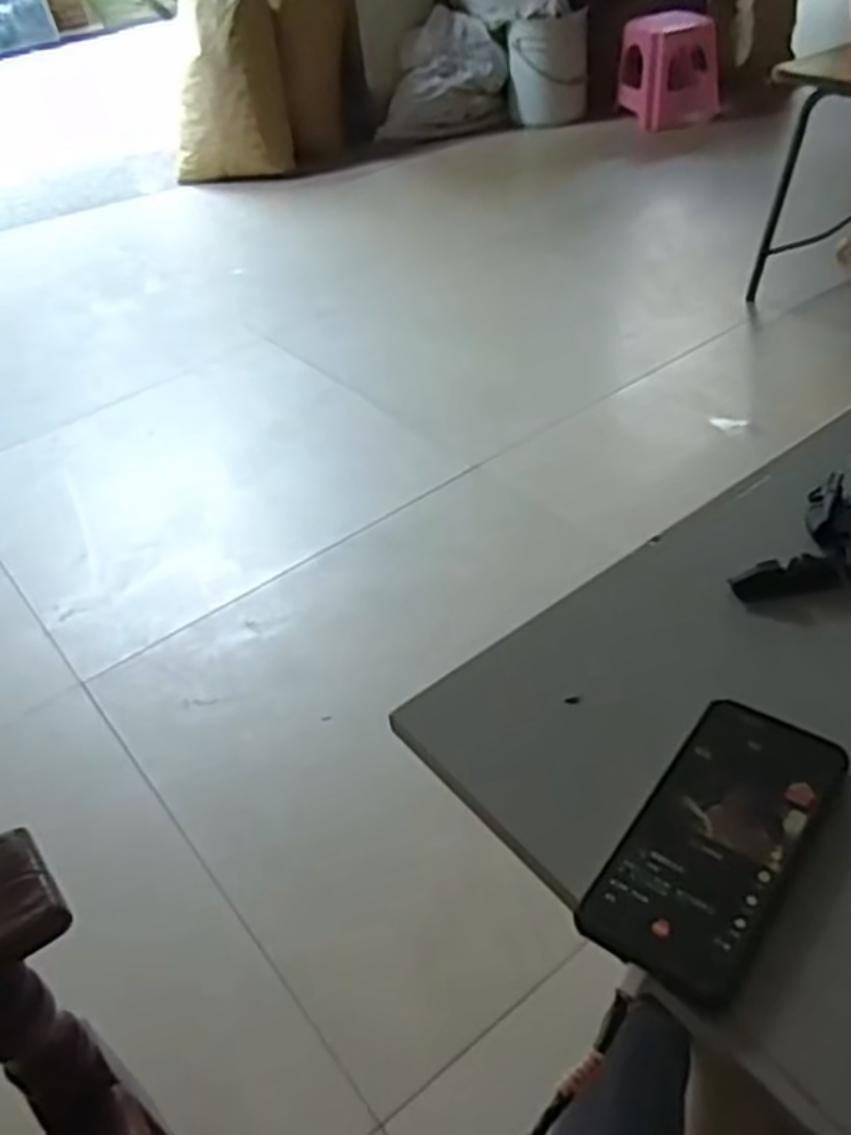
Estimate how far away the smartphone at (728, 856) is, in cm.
47.7
